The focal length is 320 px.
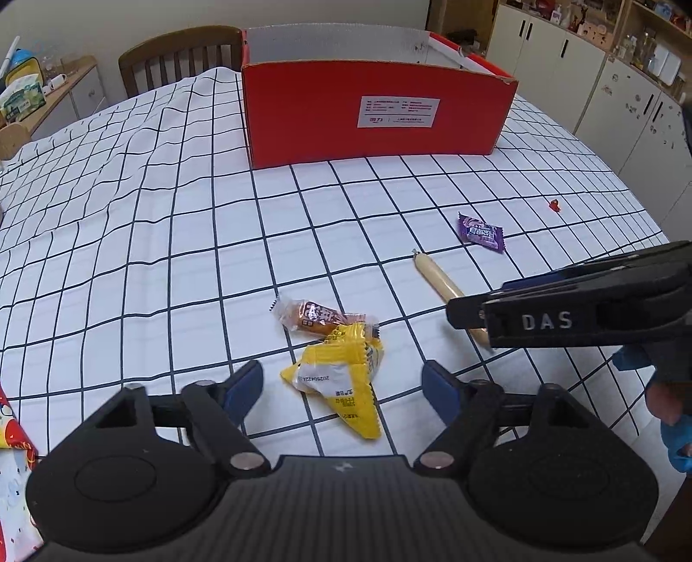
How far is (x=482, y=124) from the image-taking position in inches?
11.53

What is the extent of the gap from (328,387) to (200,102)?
17.22 inches

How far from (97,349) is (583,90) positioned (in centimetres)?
235.5

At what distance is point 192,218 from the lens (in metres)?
0.244

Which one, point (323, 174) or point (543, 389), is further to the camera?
point (323, 174)

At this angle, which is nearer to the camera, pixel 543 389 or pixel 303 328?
pixel 543 389

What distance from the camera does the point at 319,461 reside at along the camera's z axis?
0.060 metres

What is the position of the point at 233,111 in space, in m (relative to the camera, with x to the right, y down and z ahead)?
(-0.140, -0.230, 0.358)

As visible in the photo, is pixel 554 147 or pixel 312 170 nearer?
pixel 312 170

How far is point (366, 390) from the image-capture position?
14.7cm

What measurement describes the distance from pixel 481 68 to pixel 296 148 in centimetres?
24.3

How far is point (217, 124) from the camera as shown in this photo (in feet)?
1.109

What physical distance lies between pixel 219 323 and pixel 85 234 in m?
0.180

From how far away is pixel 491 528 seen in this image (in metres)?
0.039

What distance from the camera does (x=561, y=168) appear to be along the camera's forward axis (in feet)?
1.152

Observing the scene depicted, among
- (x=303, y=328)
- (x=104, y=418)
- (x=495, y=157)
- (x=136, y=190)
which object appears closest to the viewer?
(x=104, y=418)

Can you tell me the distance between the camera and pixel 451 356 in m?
0.192

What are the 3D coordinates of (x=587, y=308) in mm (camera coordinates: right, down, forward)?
(78, 6, 81)

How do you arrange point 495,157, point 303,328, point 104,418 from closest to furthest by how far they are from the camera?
point 104,418
point 303,328
point 495,157

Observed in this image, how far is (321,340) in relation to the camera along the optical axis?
7.57 inches

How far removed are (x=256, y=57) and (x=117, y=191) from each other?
250 mm

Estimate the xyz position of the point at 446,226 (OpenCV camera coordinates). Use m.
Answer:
(0.087, -0.052, 0.257)

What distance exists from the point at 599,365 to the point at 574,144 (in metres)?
0.439
